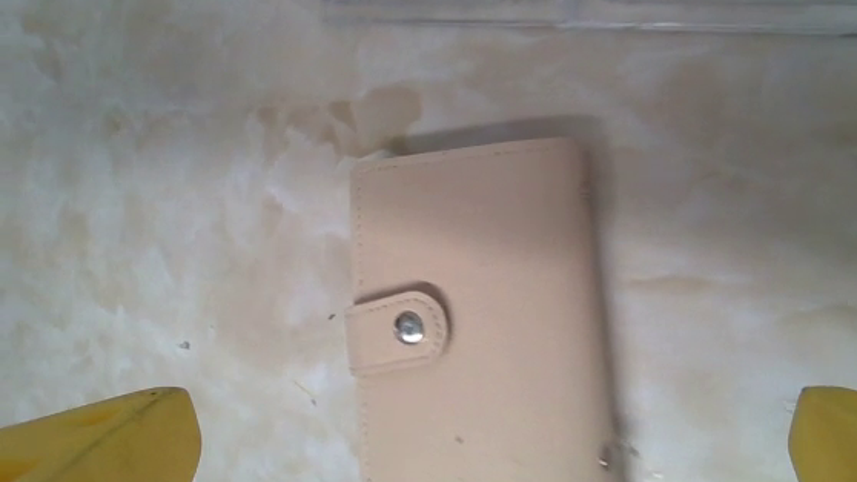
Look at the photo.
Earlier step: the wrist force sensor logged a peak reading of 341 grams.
Prompt: How far to the left or right of where the gripper is pointing is the card holder at pixel (476, 329)? Report lengths in meters. Return JSON. Use signs: + is right.
Response: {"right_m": -0.005}

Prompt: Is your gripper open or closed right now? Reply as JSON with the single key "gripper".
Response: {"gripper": "open"}

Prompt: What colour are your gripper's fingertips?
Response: Your gripper's fingertips are yellow.

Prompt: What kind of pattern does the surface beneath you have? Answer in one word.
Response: Marbled

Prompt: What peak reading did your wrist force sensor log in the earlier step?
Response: 341 grams

